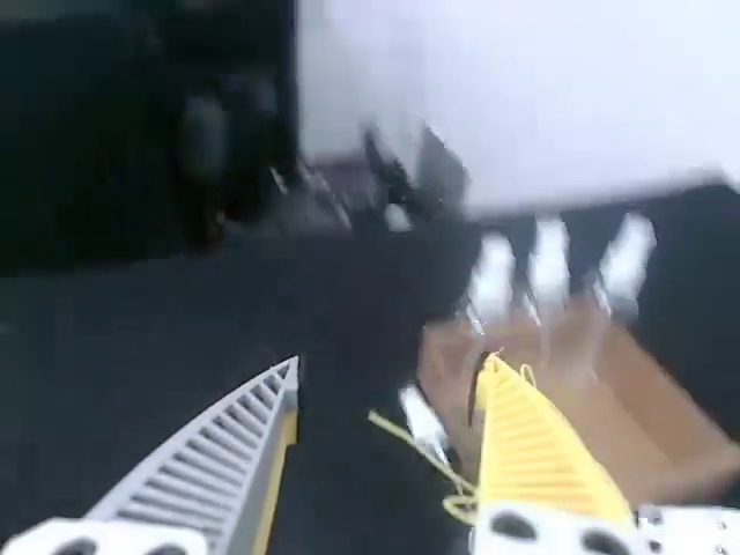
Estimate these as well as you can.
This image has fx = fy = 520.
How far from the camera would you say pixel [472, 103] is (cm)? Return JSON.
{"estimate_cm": 128.6}
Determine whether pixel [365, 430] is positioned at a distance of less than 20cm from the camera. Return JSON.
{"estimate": false}
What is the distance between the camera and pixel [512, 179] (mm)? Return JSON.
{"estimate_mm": 1218}
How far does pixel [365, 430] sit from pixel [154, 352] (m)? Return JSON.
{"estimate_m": 0.184}
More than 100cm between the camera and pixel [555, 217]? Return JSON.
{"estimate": false}
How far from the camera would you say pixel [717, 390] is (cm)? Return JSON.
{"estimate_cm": 45.3}
